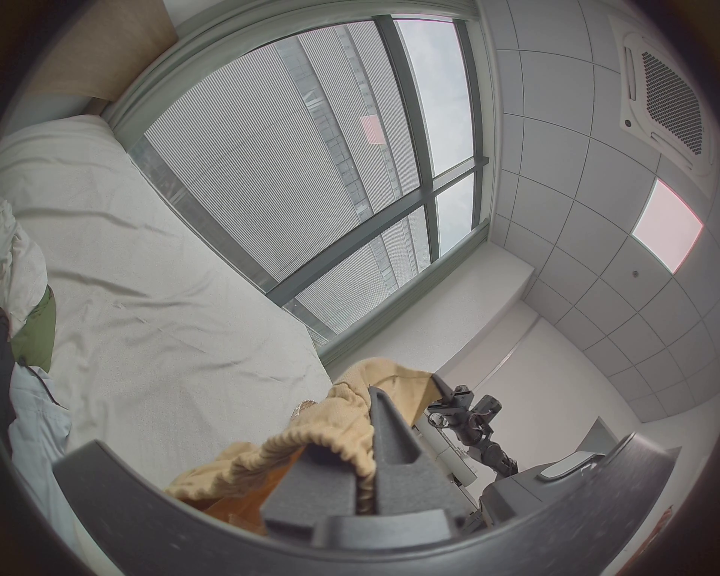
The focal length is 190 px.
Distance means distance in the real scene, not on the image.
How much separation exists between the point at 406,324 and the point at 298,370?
4.885ft

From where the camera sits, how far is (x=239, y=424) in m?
0.409

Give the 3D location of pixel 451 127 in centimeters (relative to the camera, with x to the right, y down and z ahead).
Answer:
(85.7, -151.2, 139.2)

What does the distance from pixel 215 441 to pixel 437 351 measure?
201.2 cm

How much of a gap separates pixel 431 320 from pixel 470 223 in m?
1.408

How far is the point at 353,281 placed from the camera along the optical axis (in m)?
1.800

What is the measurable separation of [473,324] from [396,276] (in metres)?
1.025

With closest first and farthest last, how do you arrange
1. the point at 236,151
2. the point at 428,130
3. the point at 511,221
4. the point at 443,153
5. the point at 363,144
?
the point at 236,151, the point at 363,144, the point at 428,130, the point at 443,153, the point at 511,221

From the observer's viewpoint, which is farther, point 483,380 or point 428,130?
point 483,380

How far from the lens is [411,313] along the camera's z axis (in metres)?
2.241

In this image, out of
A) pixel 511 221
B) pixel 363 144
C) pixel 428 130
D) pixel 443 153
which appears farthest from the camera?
pixel 511 221

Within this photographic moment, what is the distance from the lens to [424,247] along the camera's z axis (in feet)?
6.859

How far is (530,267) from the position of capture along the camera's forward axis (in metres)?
2.036

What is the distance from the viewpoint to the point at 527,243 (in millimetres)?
1897

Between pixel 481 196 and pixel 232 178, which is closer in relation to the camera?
pixel 232 178

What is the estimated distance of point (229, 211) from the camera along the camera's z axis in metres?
0.981

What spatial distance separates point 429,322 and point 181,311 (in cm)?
215.2

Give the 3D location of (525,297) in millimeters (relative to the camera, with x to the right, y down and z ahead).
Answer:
(2507, 133, 2401)

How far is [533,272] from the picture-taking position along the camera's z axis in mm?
2032

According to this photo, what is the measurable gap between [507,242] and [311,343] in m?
2.677

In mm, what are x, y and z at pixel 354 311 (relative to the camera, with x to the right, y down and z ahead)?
(-57, 248, 2054)

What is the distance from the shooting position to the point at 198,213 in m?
0.869

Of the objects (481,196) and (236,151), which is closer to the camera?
(236,151)
